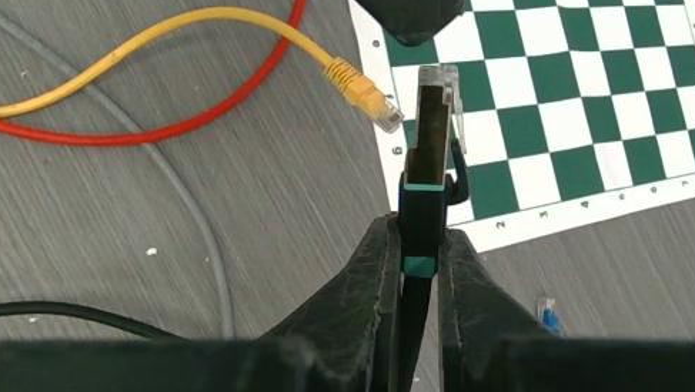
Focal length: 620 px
1. What distance is the plug @ (433, 126) from the camera at? Answer in a sentence.
It's 12.4 centimetres away.
2. Determine the distance from the plug @ (433, 126) to pixel (694, 196). Tell me briefly.
About 44.4 centimetres, straight-line.
3. What's the camera's distance to pixel (641, 114)? Tell me briefly.
Roughly 47.1 centimetres from the viewpoint.
4. What's the range from the camera to pixel (361, 280)? Tell me briefly.
Roughly 10.5 centimetres from the viewpoint.
5. What's the additional depth of pixel (525, 255) compared with pixel (143, 325)? Tell me briefly.
7.7 centimetres.
6. Pixel (43, 133) and pixel (694, 196): how much farther off is the second one? Answer in a sentence.
Pixel (694, 196) sits 13.9 centimetres further back.
7. For the log: distance between pixel (43, 133) and pixel (143, 325)? Tell me briefly.
11.2 centimetres
8. How far is it from pixel (641, 114) over to pixel (361, 280)? Answer in a sentence.
It's about 44.3 centimetres.
